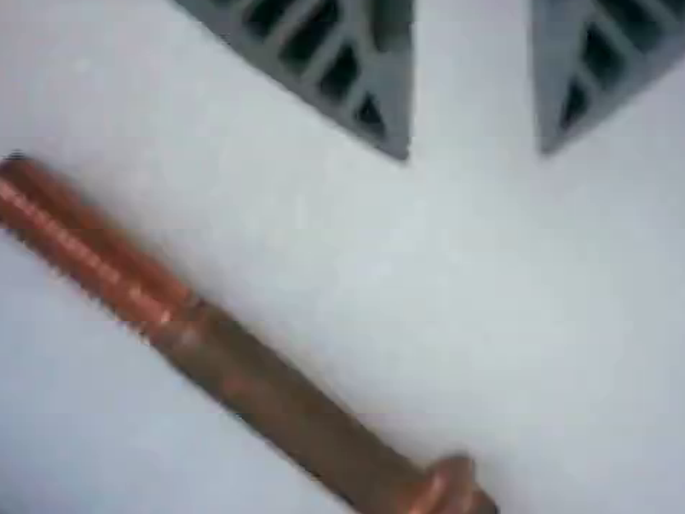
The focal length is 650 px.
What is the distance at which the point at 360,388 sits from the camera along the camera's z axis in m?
0.174

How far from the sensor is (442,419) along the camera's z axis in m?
0.170

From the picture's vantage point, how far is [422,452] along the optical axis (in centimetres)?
16.7

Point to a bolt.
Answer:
[235,369]

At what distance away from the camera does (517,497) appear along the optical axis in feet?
0.533
